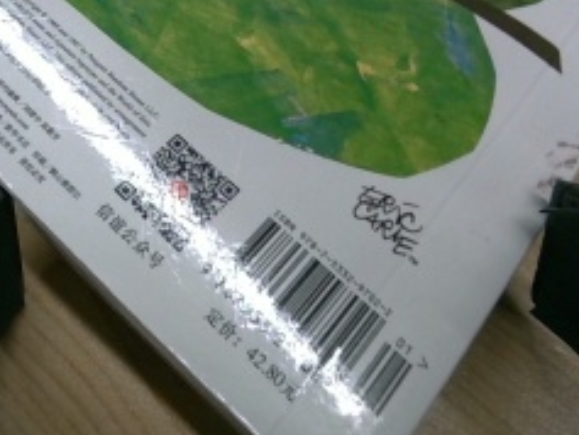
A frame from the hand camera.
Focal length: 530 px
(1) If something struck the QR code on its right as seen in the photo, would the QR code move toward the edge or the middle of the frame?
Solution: The edge
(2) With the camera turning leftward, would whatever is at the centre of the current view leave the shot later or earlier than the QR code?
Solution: Earlier
